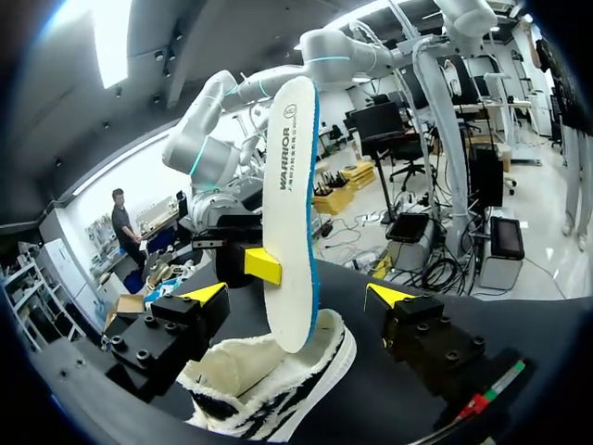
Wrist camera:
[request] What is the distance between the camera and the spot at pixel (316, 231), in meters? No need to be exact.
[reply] 1.97 m.
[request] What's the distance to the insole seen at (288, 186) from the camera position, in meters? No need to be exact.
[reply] 0.15 m.
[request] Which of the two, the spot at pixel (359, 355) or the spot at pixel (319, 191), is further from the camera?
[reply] The spot at pixel (319, 191).
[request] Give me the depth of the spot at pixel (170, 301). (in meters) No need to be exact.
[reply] 0.07 m.
